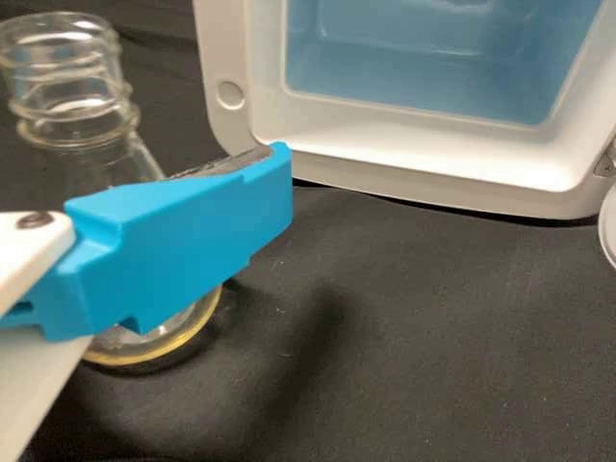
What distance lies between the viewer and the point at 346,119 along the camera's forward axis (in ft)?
1.040

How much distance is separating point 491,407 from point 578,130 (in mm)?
191

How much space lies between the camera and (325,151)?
28.5 cm

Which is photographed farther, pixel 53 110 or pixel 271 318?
pixel 271 318

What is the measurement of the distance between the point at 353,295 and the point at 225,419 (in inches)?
3.63

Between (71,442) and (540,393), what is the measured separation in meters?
0.207

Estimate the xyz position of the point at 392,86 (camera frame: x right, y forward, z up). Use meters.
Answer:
(0.075, 0.357, 0.123)

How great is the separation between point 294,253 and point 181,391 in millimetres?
100

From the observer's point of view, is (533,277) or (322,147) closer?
(533,277)

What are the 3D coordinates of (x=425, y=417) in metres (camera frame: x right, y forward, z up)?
(0.054, 0.187, -0.082)

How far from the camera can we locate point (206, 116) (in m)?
0.376

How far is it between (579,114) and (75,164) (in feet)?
0.964

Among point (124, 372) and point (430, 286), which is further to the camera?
point (430, 286)

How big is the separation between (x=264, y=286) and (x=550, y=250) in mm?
180

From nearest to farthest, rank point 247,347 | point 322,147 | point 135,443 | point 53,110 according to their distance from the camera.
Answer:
1. point 53,110
2. point 135,443
3. point 247,347
4. point 322,147

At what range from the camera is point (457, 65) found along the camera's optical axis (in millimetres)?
393

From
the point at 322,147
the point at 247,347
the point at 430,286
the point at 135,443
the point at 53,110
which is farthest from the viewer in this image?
the point at 322,147

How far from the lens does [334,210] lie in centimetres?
28.5

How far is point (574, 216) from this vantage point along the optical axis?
27.3cm

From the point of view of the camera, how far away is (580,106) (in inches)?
10.86

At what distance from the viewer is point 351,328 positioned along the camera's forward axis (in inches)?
8.61

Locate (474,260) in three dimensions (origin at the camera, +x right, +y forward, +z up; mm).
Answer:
(104, 258, -18)

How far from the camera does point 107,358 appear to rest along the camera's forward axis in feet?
0.612
